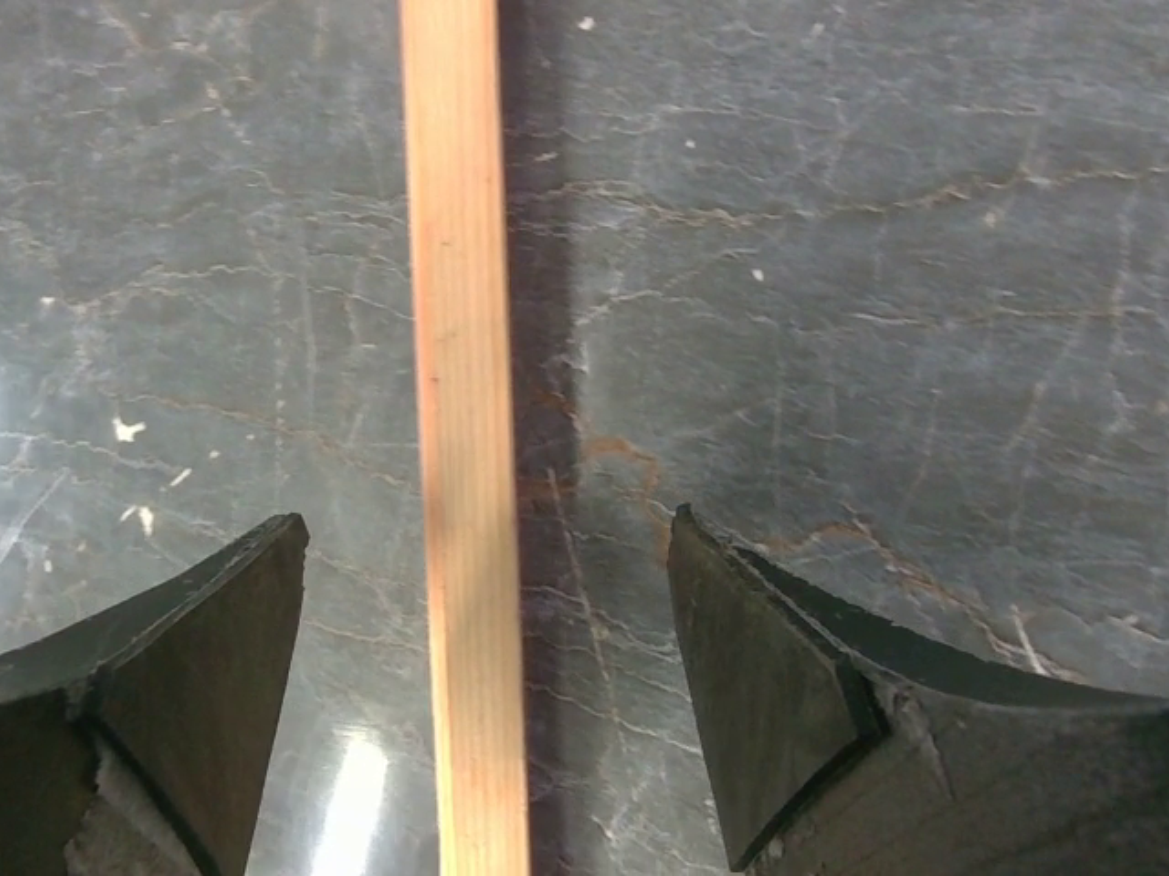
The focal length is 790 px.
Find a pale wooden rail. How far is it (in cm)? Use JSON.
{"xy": [472, 692], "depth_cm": 16.6}
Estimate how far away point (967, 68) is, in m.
0.136
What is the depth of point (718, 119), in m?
0.152
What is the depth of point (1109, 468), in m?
0.132
